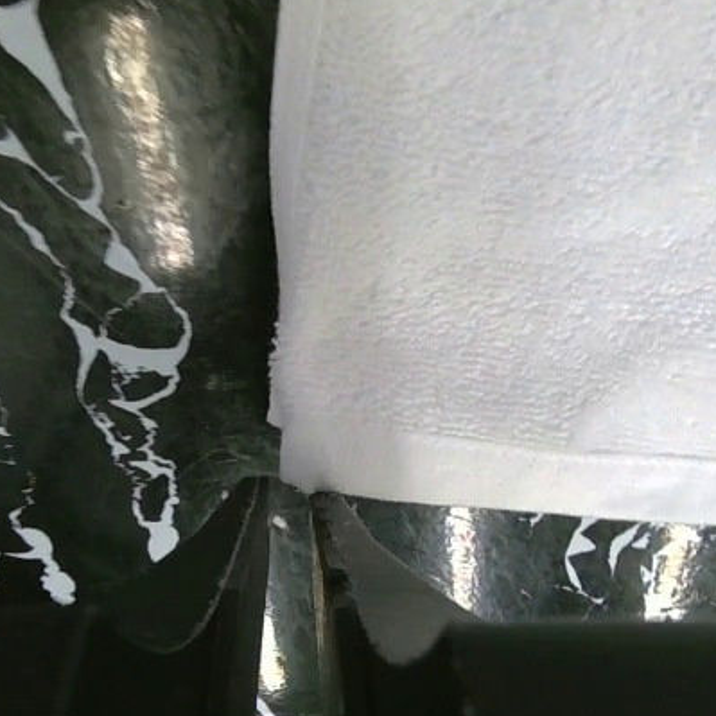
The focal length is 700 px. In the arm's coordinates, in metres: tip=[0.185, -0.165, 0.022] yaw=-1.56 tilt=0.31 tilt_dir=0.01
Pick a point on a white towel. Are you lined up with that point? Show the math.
White towel: pixel (571, 200)
Where the gripper would land: (288, 464)
Error right in the picture ≈ 0.051 m
Error up in the picture ≈ 0.062 m
Picture right, in the arm's axes = (cos(yaw), sin(yaw)) = (cos(-1.56), sin(-1.56)) = (0.011, -1.000)
Picture up, in the arm's axes = (-sin(yaw), cos(yaw)) = (1.000, 0.011)
Move = error right × picture right + error up × picture up = 0.051 × (0.011, -1.000) + 0.062 × (1.000, 0.011) = (0.063, -0.050) m
Target = tip + move = (0.185, -0.165) + (0.063, -0.050) = (0.248, -0.215) m
Distance to move = √(0.063² + (-0.050)²) = 0.080 m
Lined up (within 0.02 m)? 0.080 ≥ 0.02, so no
